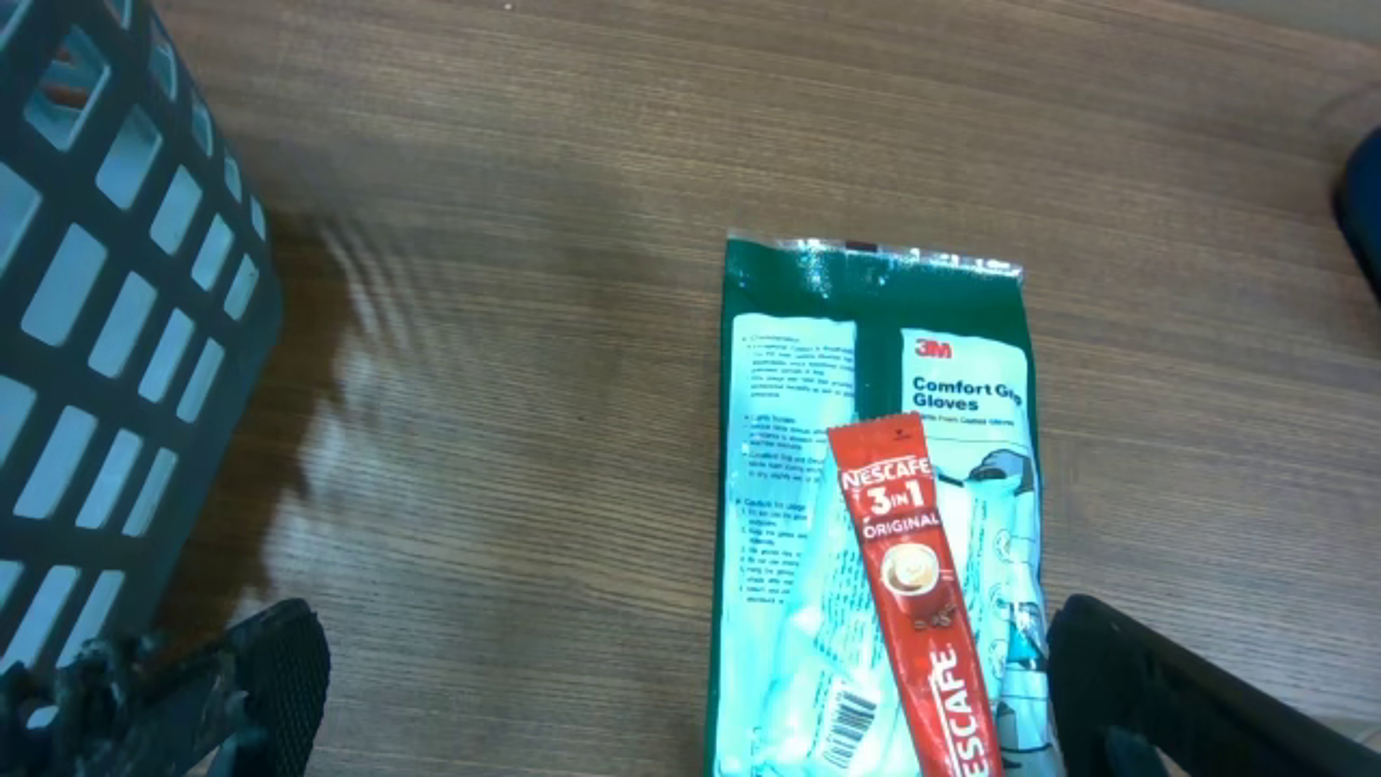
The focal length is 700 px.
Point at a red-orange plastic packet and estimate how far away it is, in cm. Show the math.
Pixel: (879, 445)
Edge pixels: (879, 610), (959, 591)
Size in pixels = √((959 − 879)² + (610 − 591)²) = 82 px
Actual size ≈ 2.6 cm
Distance = focal length × actual size / size in pixels = 700 × 2.6 / 82 = 22.2 cm
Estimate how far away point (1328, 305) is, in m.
0.34
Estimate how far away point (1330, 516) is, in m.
0.31
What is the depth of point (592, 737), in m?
0.25
